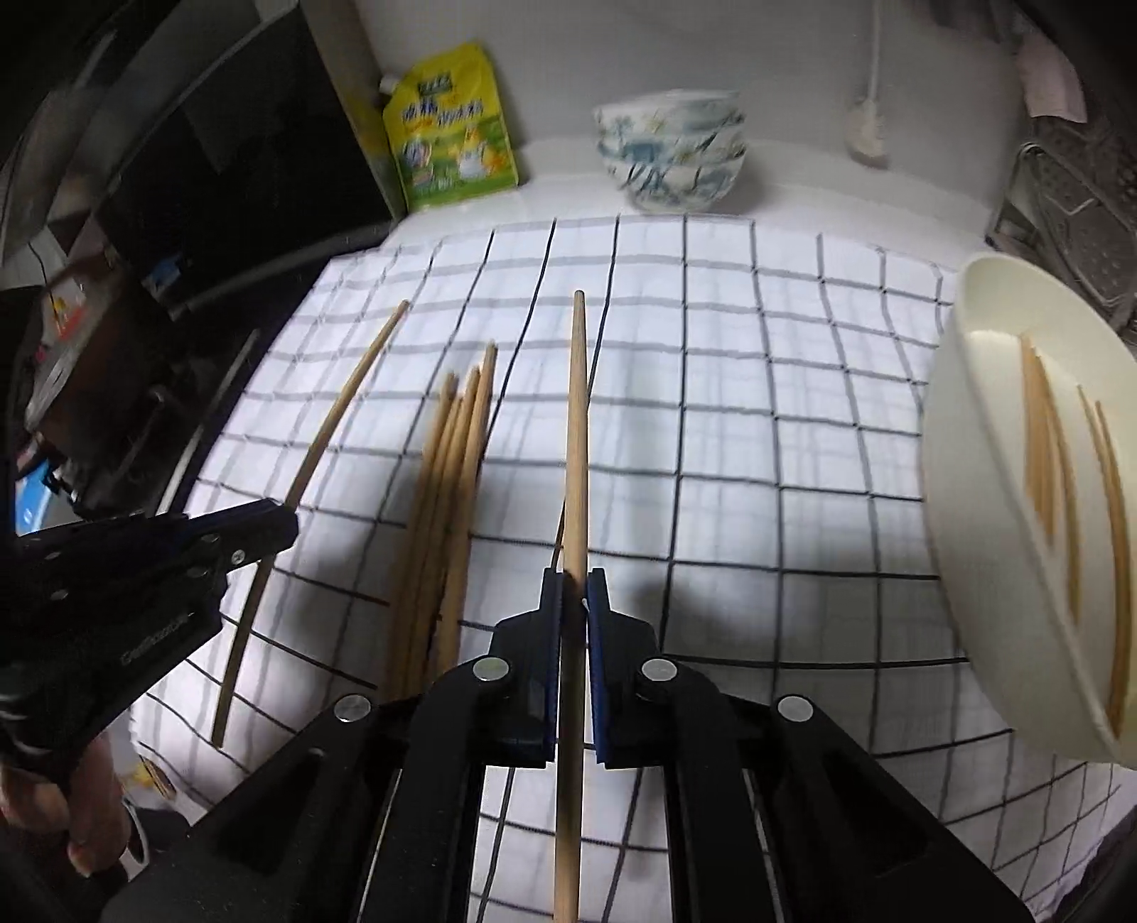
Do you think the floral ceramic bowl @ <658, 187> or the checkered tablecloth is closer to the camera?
checkered tablecloth
